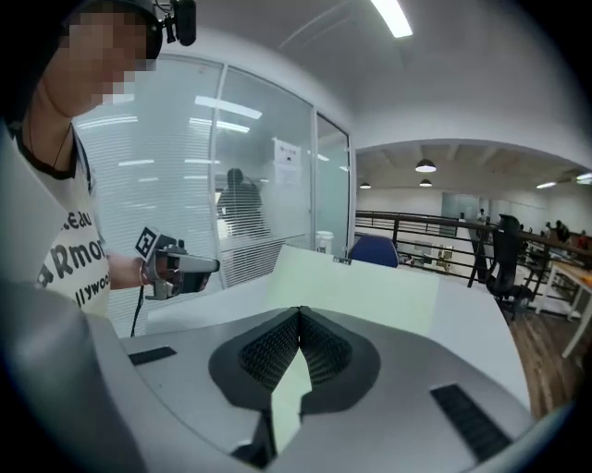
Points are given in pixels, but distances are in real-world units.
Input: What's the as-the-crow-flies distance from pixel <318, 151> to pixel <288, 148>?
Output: That's roughly 0.51 m.
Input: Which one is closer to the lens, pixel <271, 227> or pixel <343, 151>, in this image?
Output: Closer: pixel <271, 227>
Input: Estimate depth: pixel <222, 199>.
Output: Looks like 0.94 m.
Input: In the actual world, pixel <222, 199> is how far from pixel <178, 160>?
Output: Best guess: 0.41 m.
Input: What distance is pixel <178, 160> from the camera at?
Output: Roughly 0.69 m from the viewpoint.
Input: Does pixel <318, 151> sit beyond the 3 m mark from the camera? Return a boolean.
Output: false
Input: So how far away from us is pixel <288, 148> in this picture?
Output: 1.24 m, roughly.
